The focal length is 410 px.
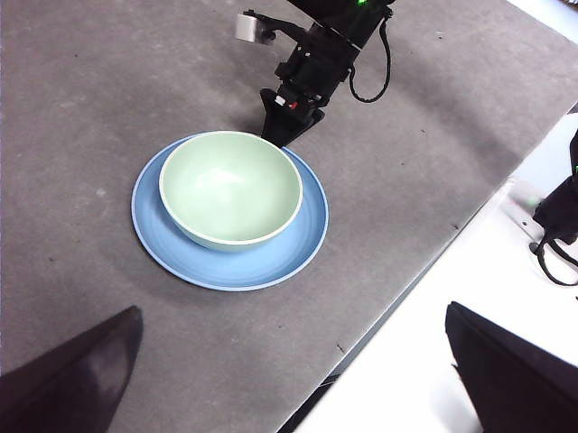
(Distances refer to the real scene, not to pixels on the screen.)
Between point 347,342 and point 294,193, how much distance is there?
0.16 metres

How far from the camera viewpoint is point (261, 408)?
34.5 cm

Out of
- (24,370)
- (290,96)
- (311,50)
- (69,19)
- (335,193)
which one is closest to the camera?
(24,370)

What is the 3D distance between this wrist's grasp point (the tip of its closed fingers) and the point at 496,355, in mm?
53

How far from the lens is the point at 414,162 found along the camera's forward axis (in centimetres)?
54.7

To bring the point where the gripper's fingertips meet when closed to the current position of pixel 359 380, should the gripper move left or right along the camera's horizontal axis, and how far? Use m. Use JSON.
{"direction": "right", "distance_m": 0.057}

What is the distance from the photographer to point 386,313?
16.52 inches

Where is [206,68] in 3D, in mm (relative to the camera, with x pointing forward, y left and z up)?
(572, 124, 207)

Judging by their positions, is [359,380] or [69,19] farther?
[69,19]

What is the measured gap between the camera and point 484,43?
0.76 m

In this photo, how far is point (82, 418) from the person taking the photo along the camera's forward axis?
0.09 metres

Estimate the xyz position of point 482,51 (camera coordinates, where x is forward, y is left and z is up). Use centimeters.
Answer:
(74.2, -33.6, 29.8)

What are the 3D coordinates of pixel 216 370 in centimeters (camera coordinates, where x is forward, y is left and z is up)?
(35.5, 6.9, -13.3)

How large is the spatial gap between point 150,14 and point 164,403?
0.54 meters

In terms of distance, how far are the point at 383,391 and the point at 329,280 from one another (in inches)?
4.54

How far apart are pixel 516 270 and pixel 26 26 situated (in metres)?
0.69

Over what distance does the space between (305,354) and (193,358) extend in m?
0.10

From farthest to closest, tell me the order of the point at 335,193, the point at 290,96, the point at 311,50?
the point at 335,193
the point at 290,96
the point at 311,50

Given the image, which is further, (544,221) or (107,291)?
(544,221)

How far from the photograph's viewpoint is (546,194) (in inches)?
21.89

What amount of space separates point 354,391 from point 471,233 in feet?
0.81

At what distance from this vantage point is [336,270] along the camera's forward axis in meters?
0.43

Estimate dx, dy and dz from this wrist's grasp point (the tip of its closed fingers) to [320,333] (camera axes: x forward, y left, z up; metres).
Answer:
(0.268, -0.022, -0.082)

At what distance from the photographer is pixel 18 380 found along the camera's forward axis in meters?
0.08

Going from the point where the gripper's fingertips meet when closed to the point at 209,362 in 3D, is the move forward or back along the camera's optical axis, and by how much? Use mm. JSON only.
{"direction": "forward", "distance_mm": 234}

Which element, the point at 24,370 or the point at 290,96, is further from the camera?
the point at 290,96

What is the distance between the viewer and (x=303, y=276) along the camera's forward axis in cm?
42.3
